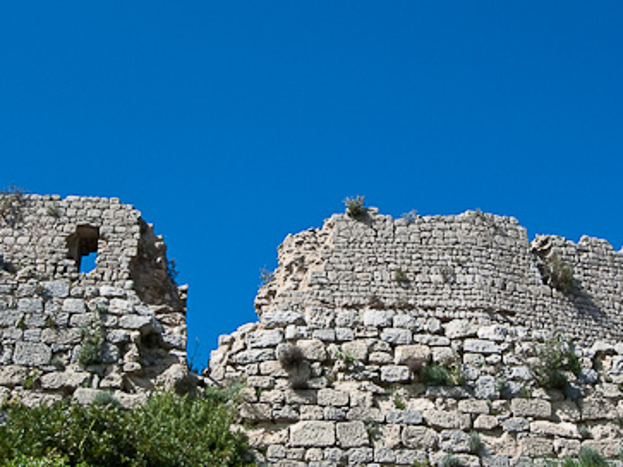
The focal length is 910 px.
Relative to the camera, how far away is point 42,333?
1181 cm

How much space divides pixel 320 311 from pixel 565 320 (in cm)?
737

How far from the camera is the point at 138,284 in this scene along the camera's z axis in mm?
16209

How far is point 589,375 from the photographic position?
38.9 feet

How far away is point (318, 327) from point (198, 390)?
1.70 metres

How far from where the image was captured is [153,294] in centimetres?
1639

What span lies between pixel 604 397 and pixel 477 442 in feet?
6.52

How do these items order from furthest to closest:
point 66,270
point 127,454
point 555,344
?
point 66,270, point 555,344, point 127,454

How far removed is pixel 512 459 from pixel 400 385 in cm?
166

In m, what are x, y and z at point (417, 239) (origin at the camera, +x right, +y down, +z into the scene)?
(2.10, 0.12, 17.90)

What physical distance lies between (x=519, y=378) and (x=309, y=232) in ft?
23.7

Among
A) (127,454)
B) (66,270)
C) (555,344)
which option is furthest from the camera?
(66,270)

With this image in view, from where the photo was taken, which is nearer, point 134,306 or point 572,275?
point 134,306

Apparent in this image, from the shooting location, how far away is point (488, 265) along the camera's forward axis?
17673 mm

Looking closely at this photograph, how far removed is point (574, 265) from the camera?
18545 mm

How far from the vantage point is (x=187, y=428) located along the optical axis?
1065 centimetres

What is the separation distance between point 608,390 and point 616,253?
26.1ft

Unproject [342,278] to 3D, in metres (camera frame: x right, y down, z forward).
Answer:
(0.59, 0.85, 17.14)

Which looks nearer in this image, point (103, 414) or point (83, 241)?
point (103, 414)

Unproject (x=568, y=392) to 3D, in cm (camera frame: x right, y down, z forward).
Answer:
(335, 207, 1167)

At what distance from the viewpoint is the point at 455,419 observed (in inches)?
442

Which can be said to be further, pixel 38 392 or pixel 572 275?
pixel 572 275

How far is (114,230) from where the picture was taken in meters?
16.5
